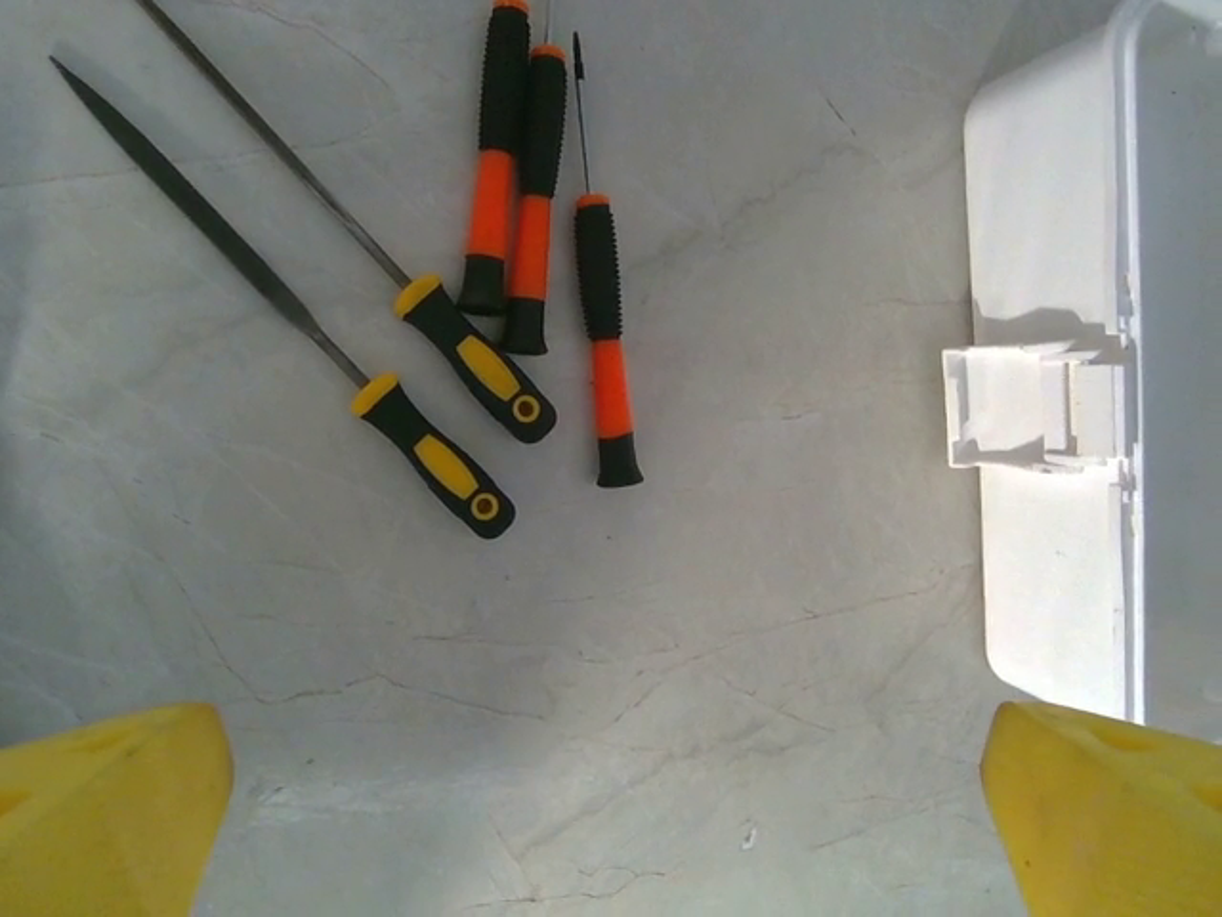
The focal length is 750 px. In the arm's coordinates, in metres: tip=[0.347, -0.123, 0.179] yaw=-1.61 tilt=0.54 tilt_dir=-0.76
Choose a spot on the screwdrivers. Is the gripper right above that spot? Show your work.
Screwdrivers: pixel (526, 213)
Spot straight below the gripper: (419, 546)
Gap right in the image ≈ 0.033 m
Gap up in the image ≈ 0.104 m
Image right, in the arm's axes = (cos(yaw), sin(yaw)) = (cos(-1.61), sin(-1.61)) = (-0.039, -0.999)
Image up, in the arm's axes = (-sin(yaw), cos(yaw)) = (0.999, -0.039)
Move = gap right · image right + gap up · image up = 0.033 · (-0.039, -0.999) + 0.104 · (0.999, -0.039) = (0.103, -0.037) m
Goal = tip + move = (0.347, -0.123) + (0.103, -0.037) = (0.450, -0.160) m
Distance to move = √(0.103² + (-0.037)²) = 0.109 m
Lined up (within 0.02 m)? 0.109 ≥ 0.02, so no
